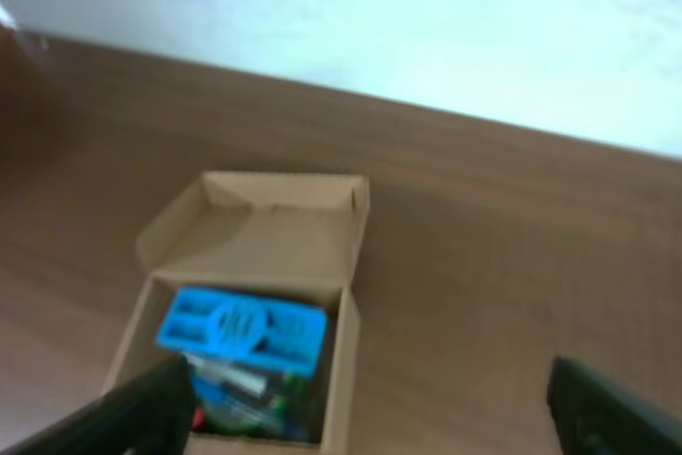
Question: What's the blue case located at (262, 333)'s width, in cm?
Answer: About 5.6 centimeters.

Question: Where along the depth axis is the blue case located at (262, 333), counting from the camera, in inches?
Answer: That's 13.6 inches.

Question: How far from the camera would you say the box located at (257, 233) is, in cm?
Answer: Maybe 43.8 centimeters.

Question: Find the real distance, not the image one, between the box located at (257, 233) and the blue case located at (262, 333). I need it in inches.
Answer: About 5.0 inches, straight-line.

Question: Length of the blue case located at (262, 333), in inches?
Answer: Somewhere around 5.6 inches.

